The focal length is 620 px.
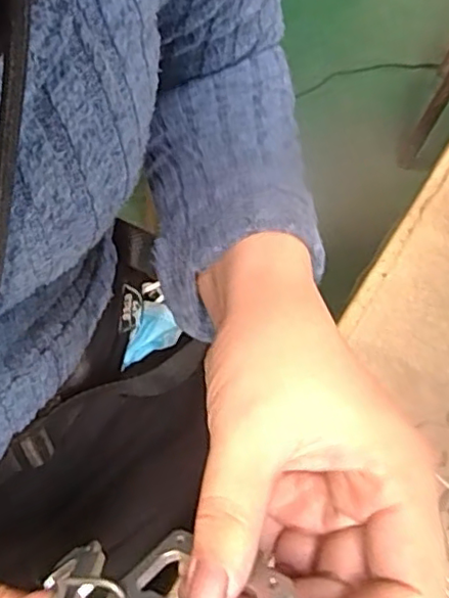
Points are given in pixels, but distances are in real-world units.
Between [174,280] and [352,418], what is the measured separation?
0.371 feet

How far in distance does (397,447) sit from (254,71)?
20.7 cm

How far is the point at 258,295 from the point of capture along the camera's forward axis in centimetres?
22.0

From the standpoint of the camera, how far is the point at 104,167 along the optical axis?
7.35 inches

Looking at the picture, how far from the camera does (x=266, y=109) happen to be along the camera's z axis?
0.302 metres

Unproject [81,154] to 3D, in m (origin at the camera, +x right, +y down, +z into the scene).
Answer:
(-0.042, -0.043, 0.177)

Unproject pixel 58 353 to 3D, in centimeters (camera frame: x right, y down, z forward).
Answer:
(-8.1, 2.6, 29.6)

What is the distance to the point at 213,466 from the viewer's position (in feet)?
0.606

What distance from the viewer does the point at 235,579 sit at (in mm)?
174

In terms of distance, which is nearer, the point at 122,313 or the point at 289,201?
the point at 289,201

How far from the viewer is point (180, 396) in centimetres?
38.6

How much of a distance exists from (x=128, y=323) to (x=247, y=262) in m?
0.169

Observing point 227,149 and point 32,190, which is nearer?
point 32,190

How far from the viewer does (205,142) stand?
0.292 metres

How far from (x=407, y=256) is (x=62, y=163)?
0.977ft

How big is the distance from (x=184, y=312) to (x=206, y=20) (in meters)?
0.128

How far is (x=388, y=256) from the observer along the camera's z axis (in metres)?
0.422

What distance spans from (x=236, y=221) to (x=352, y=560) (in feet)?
0.422

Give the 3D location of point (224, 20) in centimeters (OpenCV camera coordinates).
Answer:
(0.0, -12.4, 27.2)

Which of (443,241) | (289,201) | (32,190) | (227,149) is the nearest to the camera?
(32,190)

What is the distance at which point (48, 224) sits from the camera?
180 millimetres

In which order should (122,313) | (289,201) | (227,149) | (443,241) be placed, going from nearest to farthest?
(289,201) → (227,149) → (122,313) → (443,241)
